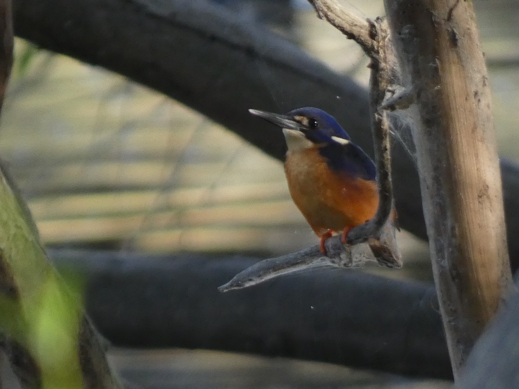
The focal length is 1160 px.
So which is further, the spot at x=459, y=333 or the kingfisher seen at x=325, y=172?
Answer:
The kingfisher seen at x=325, y=172
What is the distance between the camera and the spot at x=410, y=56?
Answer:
0.701 meters
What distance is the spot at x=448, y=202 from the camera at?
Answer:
0.716 meters
